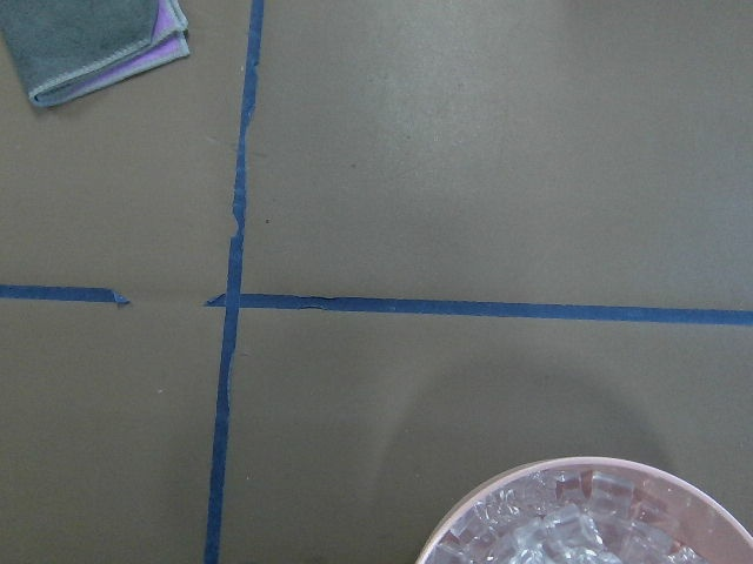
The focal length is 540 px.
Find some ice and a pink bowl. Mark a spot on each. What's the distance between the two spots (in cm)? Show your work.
Ice: at (610, 498), depth ≈ 31.7 cm
Pink bowl: at (710, 529), depth ≈ 28.8 cm
Gap in the image plane ≈ 4.2 cm
Depth gap = 31.7 - 28.8 = 2.9 cm
Straight-line distance = √(gap in the image plane² + depth gap²) = √(4.2² + 2.9²) = 5.1 cm
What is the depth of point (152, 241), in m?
0.393
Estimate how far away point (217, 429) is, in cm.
37.5
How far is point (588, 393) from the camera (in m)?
0.374
